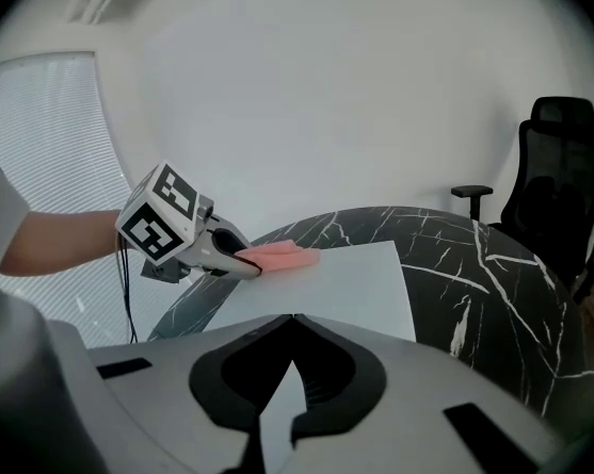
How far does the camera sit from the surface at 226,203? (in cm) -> 89.4
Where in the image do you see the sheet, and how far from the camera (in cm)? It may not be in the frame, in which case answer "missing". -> 331,284, 18.7 centimetres
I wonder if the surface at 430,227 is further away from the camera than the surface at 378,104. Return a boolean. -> False
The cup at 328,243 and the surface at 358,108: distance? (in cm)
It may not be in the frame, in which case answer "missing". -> missing
